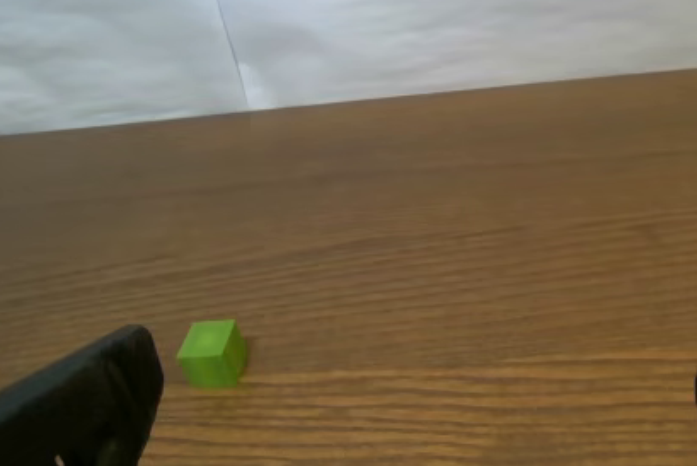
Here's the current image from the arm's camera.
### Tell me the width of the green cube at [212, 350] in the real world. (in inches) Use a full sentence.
A grasp on the green cube at [212, 350] requires a jaw opening of about 1.5in.

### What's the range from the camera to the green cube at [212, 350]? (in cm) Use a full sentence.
The camera is separated from the green cube at [212, 350] by 31.5cm.

